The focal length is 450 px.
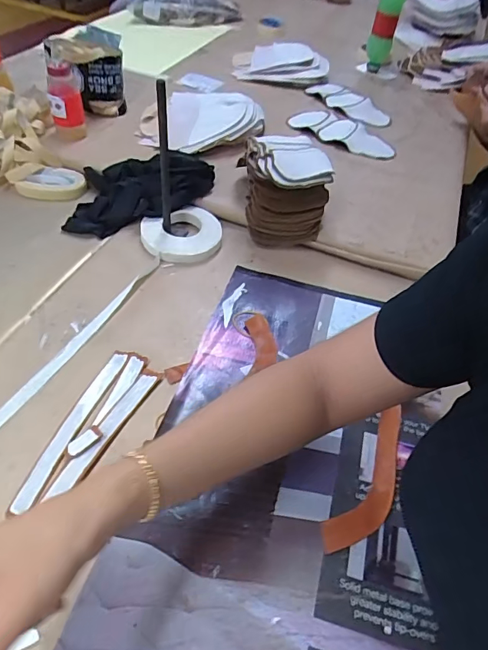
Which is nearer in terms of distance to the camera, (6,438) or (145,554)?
(145,554)

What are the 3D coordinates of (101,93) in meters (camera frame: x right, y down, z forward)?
(-0.255, -0.415, 0.812)

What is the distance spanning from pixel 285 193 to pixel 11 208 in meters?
0.423

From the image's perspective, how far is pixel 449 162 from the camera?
2.829 feet

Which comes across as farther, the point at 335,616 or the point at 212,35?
the point at 212,35

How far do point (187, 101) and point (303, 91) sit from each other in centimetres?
27.7

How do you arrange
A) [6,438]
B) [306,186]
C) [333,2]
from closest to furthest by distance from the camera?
[6,438] < [306,186] < [333,2]

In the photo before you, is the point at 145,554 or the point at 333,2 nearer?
the point at 145,554

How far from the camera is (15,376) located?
0.496 metres

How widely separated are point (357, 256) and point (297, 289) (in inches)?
4.37

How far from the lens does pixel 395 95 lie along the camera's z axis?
103.4 centimetres

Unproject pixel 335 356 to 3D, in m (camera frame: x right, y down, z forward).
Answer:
(0.076, 0.026, 0.376)

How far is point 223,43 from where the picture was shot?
3.847 feet

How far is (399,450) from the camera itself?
0.475 m

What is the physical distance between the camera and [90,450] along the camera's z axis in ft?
1.443

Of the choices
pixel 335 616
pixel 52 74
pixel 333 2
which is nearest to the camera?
pixel 335 616

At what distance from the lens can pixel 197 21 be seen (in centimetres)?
123.1

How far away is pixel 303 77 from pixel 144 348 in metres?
0.804

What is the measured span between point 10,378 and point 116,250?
0.791 ft

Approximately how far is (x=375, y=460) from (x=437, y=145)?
717 millimetres

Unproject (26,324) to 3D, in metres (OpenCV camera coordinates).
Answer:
(-0.263, -0.001, 0.547)

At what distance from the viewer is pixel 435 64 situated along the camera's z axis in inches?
43.40

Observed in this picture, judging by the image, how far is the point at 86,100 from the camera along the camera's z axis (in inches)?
31.48
